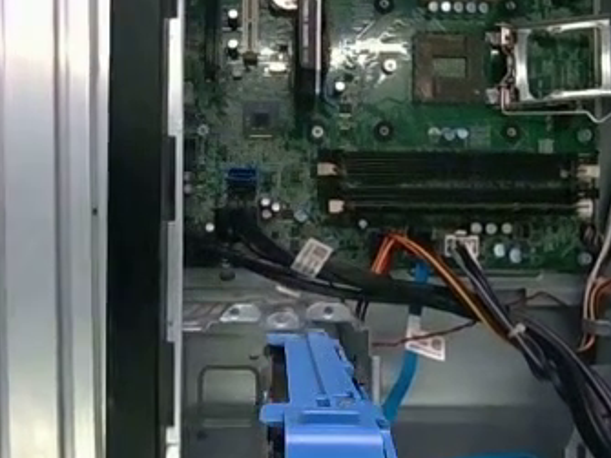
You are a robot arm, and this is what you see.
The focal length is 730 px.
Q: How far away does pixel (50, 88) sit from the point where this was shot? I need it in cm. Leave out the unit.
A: 43.5
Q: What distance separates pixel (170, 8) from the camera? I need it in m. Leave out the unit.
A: 0.267
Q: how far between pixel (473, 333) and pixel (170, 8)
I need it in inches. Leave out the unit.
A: 10.2
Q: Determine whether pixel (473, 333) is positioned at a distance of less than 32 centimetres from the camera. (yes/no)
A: no
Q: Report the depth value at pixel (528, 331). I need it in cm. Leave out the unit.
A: 37.1
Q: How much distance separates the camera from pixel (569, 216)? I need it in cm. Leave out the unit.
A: 42.6
